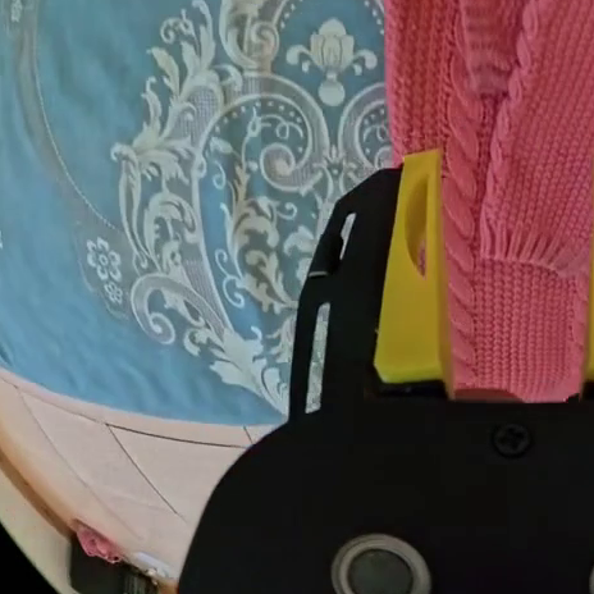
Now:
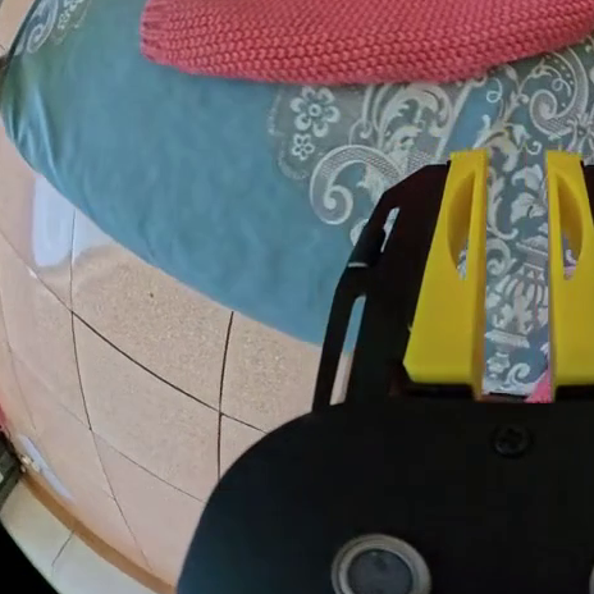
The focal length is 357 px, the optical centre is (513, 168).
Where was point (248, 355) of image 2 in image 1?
hidden
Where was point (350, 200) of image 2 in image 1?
[168, 321]
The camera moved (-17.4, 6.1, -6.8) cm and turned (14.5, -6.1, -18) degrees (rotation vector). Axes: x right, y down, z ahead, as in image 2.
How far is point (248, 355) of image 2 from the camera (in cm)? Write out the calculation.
Match in image 1: hidden, so can't triangulate
Estimated depth ≈ 73.4 cm
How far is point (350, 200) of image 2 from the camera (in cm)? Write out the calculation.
Match in image 1: (168, 321)
Lens distortion: too large to triangulate
Estimated depth ≈ 27.1 cm
